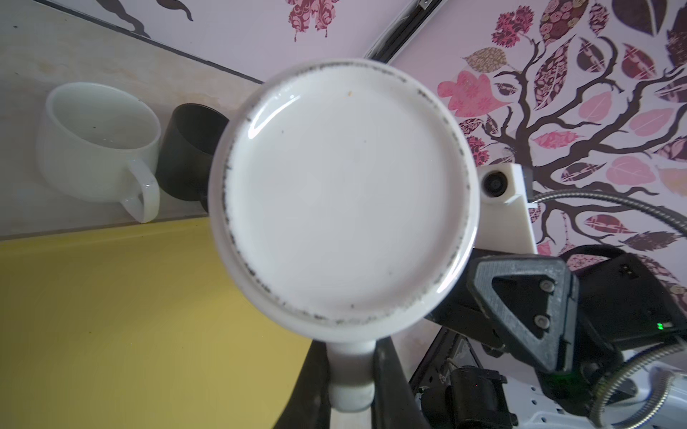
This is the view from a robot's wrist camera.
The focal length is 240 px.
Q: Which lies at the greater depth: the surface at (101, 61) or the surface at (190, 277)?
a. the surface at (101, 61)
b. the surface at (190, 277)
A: a. the surface at (101, 61)
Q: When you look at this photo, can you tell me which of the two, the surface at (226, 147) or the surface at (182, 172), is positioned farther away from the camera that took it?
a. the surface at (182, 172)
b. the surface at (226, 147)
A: a. the surface at (182, 172)
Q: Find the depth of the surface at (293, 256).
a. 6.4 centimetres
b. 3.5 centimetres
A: a. 6.4 centimetres
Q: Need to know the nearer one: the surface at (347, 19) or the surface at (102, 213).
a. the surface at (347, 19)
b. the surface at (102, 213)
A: b. the surface at (102, 213)
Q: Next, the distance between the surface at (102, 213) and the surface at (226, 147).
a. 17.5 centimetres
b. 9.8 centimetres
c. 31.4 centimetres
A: c. 31.4 centimetres
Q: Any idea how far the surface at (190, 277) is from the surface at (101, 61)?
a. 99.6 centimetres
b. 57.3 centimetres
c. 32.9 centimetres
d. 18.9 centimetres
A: c. 32.9 centimetres
